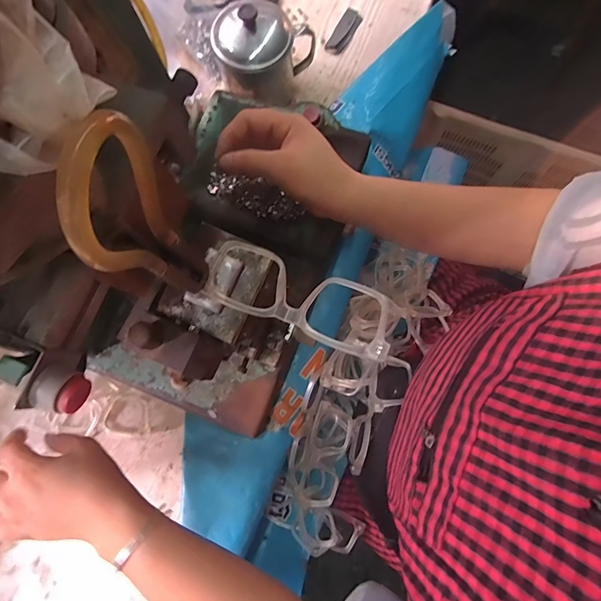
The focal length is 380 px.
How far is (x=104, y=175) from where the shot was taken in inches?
6.61

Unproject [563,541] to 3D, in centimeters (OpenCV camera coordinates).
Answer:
(13.5, 12.4, 19.7)

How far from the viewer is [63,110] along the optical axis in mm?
112

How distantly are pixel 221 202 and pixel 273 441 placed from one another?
0.277 m

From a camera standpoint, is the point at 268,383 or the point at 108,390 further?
the point at 108,390

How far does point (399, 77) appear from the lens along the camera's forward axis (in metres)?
0.497

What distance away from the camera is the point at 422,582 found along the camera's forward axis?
0.261 meters

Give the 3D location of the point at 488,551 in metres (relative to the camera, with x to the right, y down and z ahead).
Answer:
(0.111, 0.149, 0.227)

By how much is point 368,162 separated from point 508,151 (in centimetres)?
69.6

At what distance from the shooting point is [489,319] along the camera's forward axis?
0.336 m

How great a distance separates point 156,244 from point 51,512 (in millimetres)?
265

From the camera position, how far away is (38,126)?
0.111 meters

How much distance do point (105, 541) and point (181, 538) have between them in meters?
0.061

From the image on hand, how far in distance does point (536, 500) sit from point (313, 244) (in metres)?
0.297

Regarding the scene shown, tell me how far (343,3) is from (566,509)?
643 millimetres

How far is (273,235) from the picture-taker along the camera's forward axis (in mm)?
422

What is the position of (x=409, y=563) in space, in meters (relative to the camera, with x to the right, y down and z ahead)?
(0.080, 0.192, 0.281)

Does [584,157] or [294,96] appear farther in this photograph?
[584,157]

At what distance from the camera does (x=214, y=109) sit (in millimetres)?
439

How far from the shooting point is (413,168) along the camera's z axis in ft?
2.244

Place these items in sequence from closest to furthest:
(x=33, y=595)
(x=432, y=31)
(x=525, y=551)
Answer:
(x=525, y=551), (x=33, y=595), (x=432, y=31)

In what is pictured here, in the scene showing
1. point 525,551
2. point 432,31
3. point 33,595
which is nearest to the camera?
point 525,551

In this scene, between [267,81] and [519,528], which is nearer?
[519,528]
